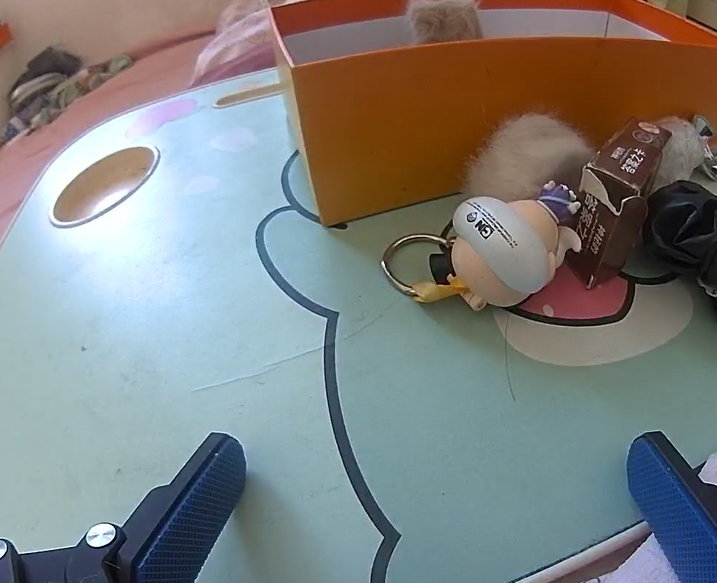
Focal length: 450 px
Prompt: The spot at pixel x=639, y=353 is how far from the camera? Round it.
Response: Estimated at 12 cm.

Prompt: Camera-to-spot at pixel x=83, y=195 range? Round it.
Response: Approximately 24 cm.

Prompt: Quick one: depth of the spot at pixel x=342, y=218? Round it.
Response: Depth: 18 cm.

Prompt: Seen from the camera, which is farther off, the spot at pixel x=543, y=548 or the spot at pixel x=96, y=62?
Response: The spot at pixel x=96, y=62 is farther.

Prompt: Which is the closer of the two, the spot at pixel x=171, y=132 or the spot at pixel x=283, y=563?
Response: The closer one is the spot at pixel x=283, y=563.

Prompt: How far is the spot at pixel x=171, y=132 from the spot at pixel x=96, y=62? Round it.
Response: ~125 cm

